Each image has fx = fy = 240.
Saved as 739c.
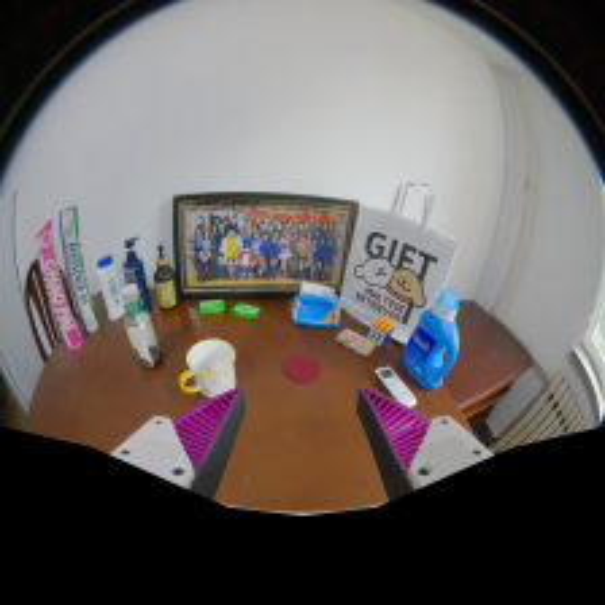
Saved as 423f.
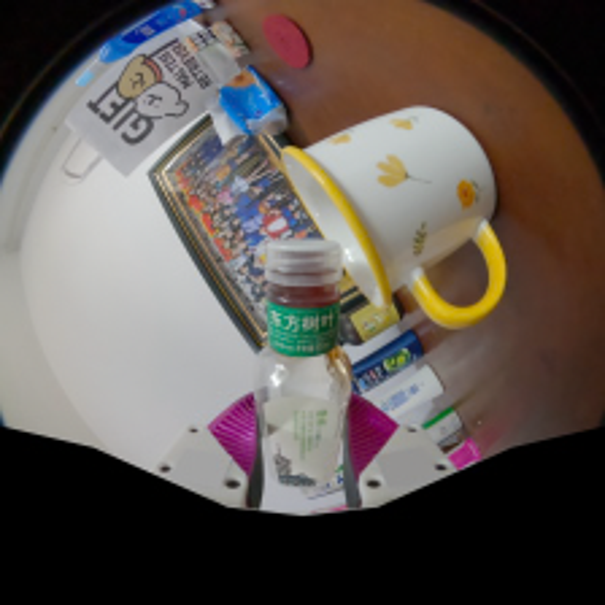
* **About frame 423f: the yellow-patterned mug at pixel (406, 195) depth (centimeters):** 7.4
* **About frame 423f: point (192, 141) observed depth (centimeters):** 44.3
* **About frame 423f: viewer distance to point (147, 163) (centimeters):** 51.1
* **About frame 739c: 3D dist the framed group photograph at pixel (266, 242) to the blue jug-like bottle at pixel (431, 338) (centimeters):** 55.5
